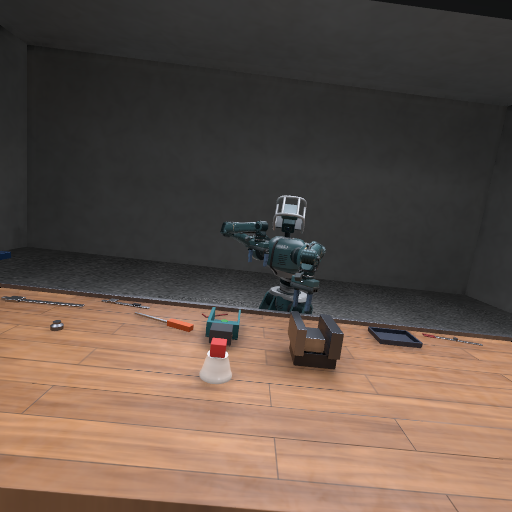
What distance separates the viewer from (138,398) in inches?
33.41

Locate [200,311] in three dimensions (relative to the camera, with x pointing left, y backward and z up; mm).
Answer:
(295, -1594, -295)

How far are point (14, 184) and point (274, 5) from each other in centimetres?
614.1

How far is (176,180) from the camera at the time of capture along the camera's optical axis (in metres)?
6.74

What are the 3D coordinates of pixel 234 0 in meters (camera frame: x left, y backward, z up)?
(0.303, -4.229, 3.605)

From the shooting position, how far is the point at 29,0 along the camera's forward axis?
4774 millimetres

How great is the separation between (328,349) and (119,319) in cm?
93.3

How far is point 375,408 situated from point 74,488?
80.1 cm

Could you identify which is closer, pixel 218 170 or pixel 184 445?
pixel 184 445

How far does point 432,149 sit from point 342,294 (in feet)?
12.97

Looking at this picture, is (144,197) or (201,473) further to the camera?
(144,197)

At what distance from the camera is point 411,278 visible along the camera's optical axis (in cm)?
715.0

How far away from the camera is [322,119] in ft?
21.60

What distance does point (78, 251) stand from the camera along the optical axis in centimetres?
695.7

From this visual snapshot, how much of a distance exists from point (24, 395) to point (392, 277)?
742.6 centimetres

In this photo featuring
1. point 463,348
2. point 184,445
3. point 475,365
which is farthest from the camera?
point 463,348

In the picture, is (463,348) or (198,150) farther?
(198,150)

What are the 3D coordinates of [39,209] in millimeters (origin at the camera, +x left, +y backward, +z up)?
(4914, -6802, 1055)

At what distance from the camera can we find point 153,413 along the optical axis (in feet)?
2.61

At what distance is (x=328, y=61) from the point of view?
5.57 meters

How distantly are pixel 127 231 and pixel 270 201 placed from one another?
11.022 ft

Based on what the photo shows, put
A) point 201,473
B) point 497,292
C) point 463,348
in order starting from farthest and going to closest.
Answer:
point 497,292 → point 463,348 → point 201,473

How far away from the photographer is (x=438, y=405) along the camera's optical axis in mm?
984
